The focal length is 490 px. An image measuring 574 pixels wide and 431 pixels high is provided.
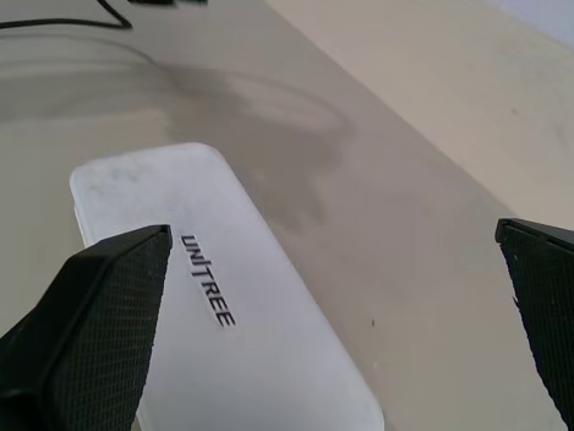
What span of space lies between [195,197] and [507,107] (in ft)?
1.29

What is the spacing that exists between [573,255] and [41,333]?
78 mm

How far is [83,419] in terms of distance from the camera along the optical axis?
63 mm

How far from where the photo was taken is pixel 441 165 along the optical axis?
1.308 ft

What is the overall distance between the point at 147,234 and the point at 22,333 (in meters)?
0.04

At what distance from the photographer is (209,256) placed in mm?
230

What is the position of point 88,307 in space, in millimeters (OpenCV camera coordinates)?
(-27, 12, 66)

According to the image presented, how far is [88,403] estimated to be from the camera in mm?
65

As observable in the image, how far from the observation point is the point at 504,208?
371 millimetres

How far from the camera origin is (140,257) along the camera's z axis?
0.280 ft

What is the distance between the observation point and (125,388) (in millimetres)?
77

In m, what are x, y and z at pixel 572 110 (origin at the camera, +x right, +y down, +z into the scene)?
(0.323, -0.119, 0.533)

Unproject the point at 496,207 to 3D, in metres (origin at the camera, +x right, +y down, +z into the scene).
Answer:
(0.162, -0.006, 0.369)

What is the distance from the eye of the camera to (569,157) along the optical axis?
0.46 m

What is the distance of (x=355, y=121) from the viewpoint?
422mm
